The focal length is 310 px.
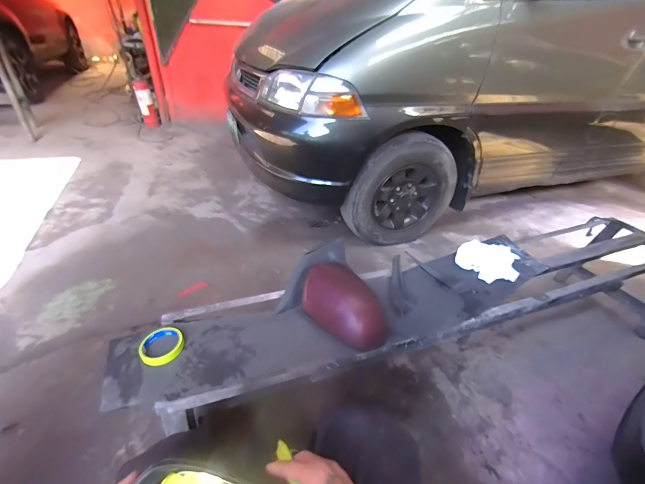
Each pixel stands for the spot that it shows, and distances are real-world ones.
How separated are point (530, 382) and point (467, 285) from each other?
18.00 inches

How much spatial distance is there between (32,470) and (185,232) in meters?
1.186

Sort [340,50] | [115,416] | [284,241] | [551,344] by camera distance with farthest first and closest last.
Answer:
1. [284,241]
2. [340,50]
3. [551,344]
4. [115,416]

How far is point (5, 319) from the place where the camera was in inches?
45.22

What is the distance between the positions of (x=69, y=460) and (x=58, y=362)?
32.1cm

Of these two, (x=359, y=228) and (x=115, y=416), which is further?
(x=359, y=228)

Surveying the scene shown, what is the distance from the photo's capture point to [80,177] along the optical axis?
2057mm

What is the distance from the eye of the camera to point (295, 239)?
1.764 meters

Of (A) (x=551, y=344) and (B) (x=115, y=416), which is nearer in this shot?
(B) (x=115, y=416)

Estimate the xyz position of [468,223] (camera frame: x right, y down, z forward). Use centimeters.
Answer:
(89.3, -11.4, 190.0)

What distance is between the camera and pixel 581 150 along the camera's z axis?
1.783 metres

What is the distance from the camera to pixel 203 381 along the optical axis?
2.140 feet

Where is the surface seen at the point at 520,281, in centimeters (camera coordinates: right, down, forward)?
(58.1, 11.7, 90.8)

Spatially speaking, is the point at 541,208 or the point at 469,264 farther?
the point at 541,208

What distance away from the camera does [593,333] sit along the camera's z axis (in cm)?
112.5

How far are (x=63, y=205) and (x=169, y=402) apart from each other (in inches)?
71.65

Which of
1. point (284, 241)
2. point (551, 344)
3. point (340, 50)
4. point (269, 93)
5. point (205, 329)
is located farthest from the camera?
point (284, 241)

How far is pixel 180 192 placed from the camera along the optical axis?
2.020 m

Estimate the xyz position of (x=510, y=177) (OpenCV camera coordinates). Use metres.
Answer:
(1.023, -0.352, 1.685)

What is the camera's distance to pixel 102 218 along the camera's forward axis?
5.784ft

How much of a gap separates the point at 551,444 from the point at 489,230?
120.0 centimetres

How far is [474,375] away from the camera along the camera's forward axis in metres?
1.020

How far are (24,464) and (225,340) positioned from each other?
0.631 m
